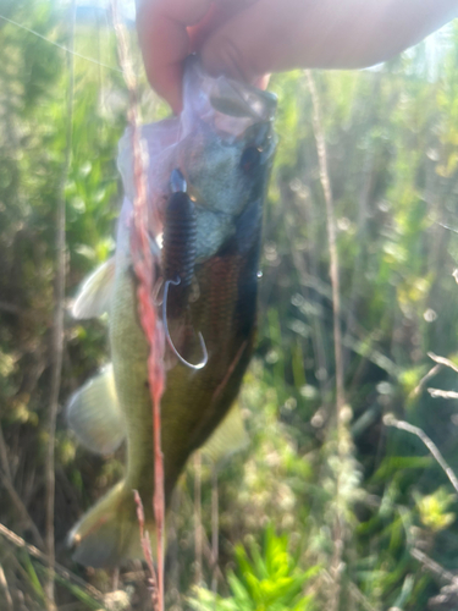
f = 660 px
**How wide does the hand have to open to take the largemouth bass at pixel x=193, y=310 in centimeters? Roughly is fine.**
8 cm.

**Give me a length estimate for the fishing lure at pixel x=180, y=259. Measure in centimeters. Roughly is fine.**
8 cm.

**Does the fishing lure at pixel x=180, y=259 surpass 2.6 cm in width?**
No.

